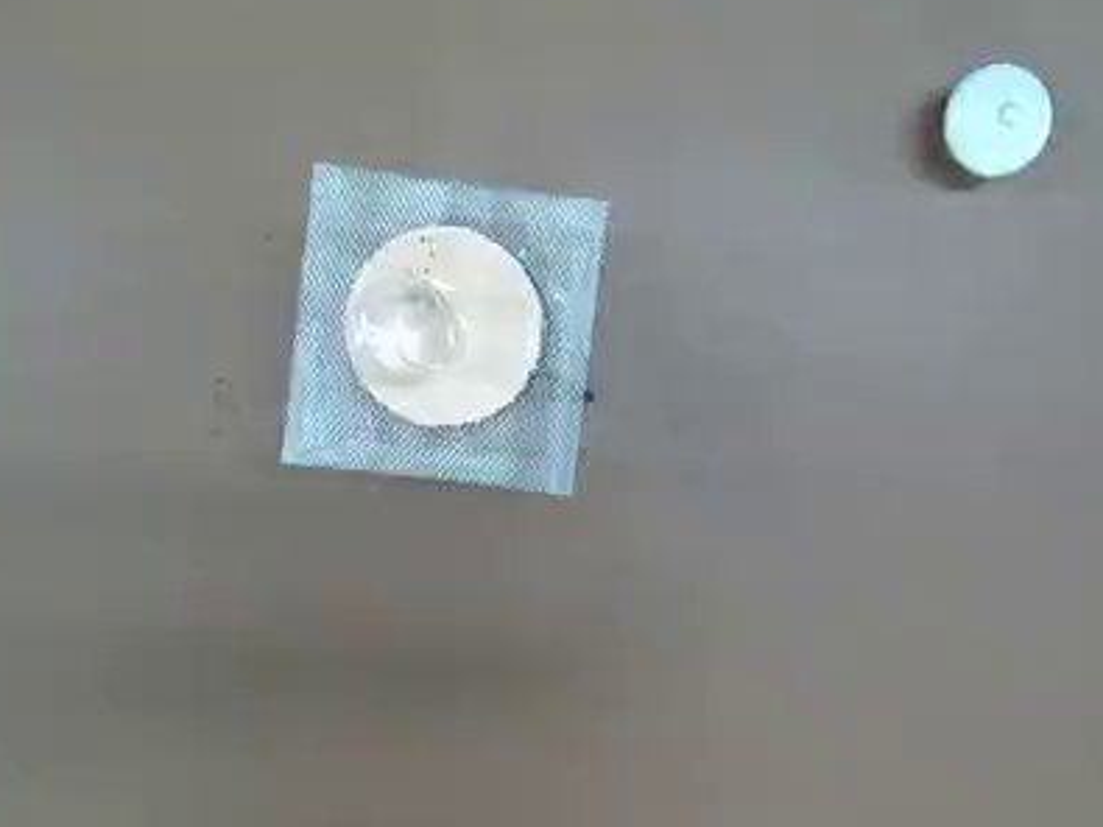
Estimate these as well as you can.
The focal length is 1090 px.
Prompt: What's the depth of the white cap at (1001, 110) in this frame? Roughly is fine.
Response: 0.52 m.

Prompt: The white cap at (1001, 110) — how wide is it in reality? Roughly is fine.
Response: 0.05 m.

